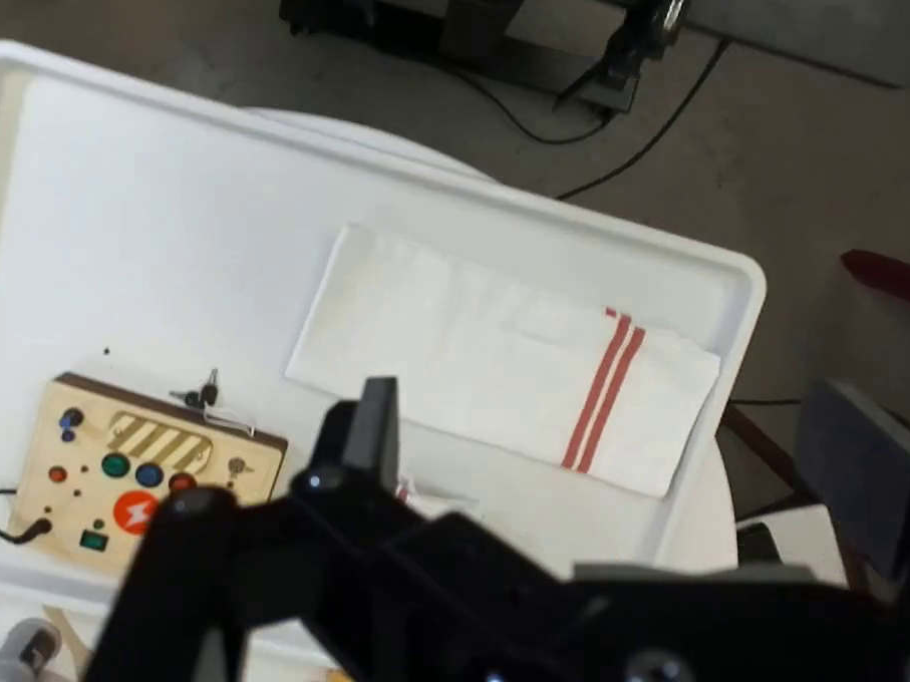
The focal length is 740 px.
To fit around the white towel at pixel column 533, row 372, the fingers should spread 6in.
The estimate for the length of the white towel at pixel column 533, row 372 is 14in.
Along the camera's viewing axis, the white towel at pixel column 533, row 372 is 25in out.
